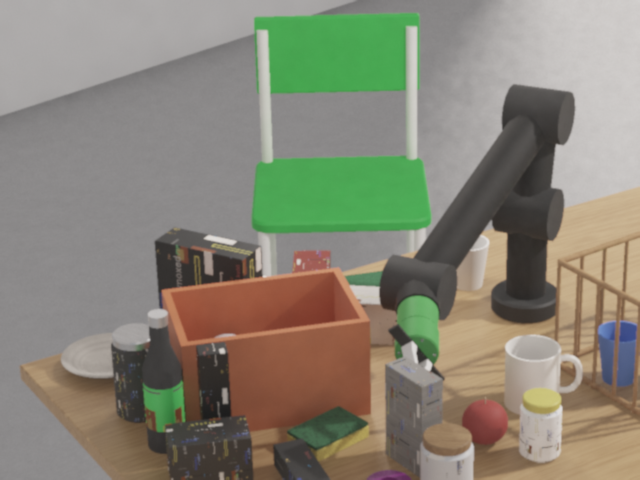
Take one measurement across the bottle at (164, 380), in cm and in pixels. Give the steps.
Physical span ≈ 5.8 cm
Opposite edges: (143, 382), (181, 380)
Span in the image = √((181 − 143)² + (382 − 380)²) = 38 px
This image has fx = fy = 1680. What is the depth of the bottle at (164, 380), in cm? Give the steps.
Depth = focal length × physical span ÷ span in the image = 1680 × 5.8 ÷ 38 = 256.4 cm
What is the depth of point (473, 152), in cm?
565.5
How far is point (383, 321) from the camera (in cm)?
290.0
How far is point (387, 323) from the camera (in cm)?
290.0
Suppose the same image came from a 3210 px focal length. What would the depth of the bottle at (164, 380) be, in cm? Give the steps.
Depth = focal length × physical span ÷ span in the image = 3210 × 5.8 ÷ 38 = 489.9 cm
